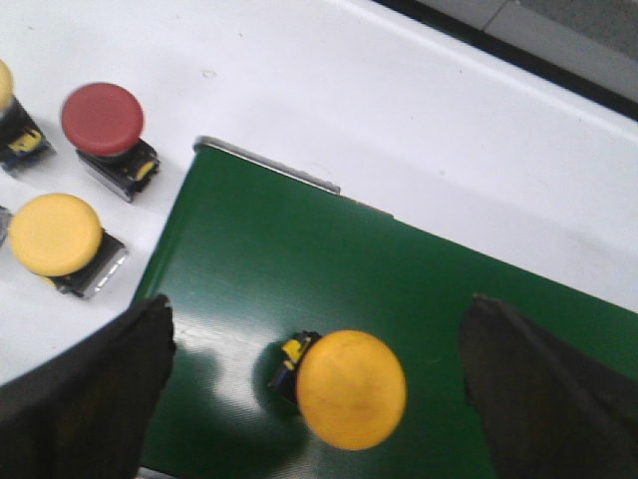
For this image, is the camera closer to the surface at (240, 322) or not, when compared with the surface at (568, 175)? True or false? True.
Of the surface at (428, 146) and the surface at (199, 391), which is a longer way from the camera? The surface at (428, 146).
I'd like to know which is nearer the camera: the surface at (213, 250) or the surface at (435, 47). The surface at (213, 250).
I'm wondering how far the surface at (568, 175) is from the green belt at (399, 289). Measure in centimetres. About 22 cm.
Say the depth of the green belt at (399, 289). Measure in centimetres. About 26 cm.
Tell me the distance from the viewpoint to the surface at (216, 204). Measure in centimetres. About 25 cm.
